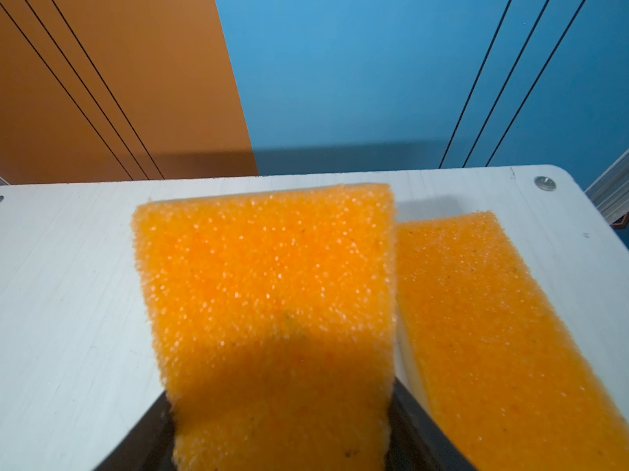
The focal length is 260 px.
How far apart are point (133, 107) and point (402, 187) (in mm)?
431

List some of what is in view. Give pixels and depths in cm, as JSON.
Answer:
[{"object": "orange-topped sponge", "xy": [269, 293], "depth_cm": 6.7}]

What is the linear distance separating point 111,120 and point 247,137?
233mm

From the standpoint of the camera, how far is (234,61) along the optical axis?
341 mm

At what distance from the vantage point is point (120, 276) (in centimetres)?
17.4

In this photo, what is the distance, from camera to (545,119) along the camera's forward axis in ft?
1.33

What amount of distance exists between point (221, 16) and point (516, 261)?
371mm

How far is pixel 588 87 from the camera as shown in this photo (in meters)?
0.37

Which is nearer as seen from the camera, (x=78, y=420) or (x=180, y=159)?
(x=78, y=420)

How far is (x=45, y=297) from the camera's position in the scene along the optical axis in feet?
0.55

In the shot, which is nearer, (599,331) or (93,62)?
(599,331)

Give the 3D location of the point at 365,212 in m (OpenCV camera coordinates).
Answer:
(0.012, -0.005, 0.067)

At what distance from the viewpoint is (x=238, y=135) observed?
43.2 cm

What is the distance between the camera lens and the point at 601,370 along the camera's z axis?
0.458 ft

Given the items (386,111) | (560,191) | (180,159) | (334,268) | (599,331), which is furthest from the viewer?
(180,159)

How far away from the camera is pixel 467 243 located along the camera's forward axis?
0.16 metres

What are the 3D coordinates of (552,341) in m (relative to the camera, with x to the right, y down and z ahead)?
(0.102, 0.043, 0.127)

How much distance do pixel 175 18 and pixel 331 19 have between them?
190 mm
